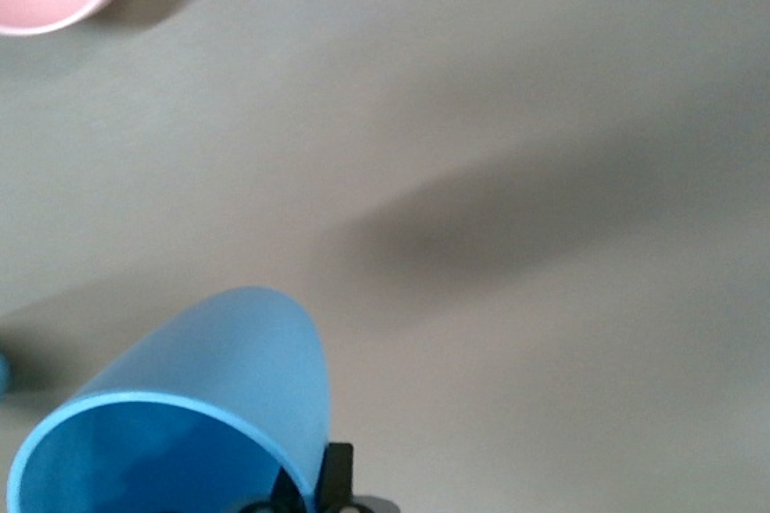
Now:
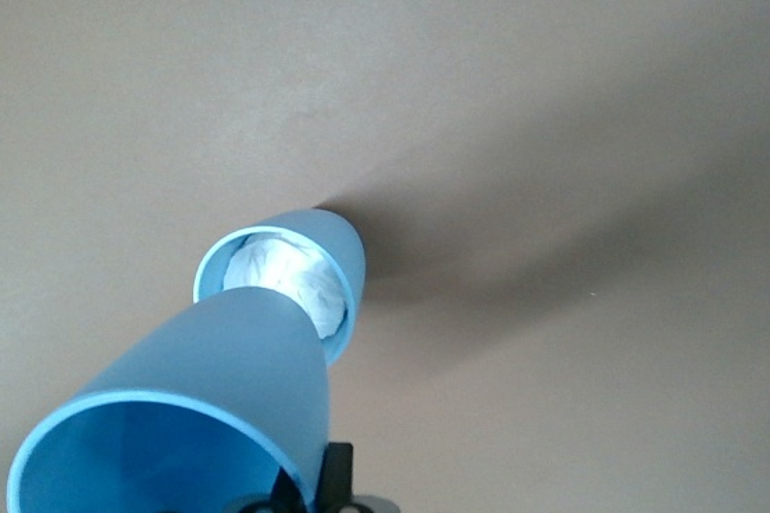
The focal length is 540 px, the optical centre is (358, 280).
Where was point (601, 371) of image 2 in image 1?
hidden
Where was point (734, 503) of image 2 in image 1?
out of view
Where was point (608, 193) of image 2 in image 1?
hidden
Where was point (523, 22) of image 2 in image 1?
[114, 226]
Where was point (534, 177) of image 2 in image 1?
[137, 336]
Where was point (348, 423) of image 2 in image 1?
hidden
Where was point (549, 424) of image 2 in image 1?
hidden
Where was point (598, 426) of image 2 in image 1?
hidden
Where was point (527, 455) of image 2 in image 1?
out of view
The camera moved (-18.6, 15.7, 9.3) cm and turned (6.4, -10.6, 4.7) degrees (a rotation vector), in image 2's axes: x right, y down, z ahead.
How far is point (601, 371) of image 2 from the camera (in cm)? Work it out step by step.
Same point in image 1: hidden, so can't triangulate
Depth by eye ≈ 34.6 cm
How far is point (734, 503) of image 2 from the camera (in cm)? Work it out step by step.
Same point in image 1: out of view, so can't triangulate
Depth by eye ≈ 35.8 cm
